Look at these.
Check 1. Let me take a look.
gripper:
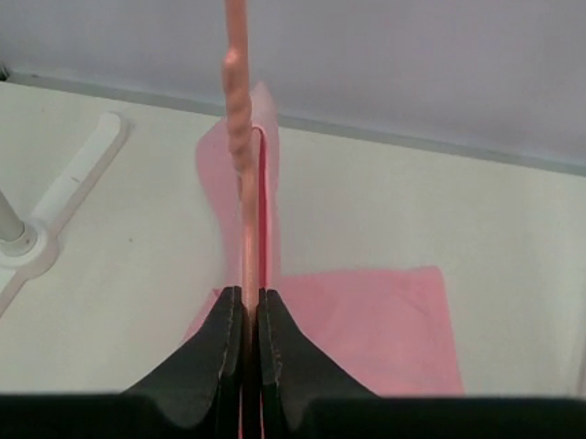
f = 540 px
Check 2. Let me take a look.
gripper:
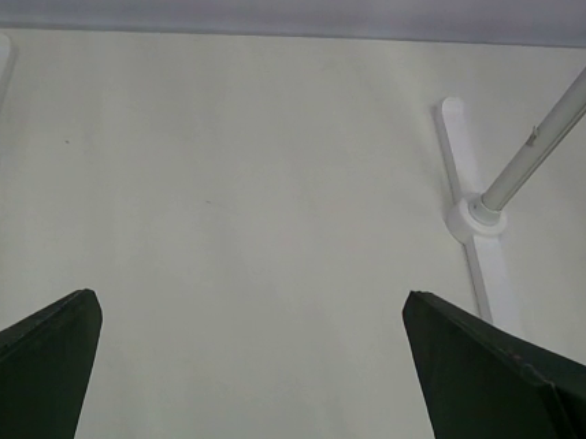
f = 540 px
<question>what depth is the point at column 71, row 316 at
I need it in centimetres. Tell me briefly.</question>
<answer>Roughly 12.3 cm from the viewpoint.</answer>
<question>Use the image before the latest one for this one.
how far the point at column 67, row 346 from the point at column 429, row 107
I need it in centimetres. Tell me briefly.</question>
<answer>It's about 44.0 cm.</answer>
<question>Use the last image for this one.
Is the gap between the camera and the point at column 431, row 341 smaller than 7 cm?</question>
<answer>Nope</answer>
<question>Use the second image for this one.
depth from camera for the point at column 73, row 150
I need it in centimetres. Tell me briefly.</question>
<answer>Maybe 53.6 cm.</answer>
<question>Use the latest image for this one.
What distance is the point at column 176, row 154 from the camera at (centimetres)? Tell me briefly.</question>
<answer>56.6 cm, roughly.</answer>
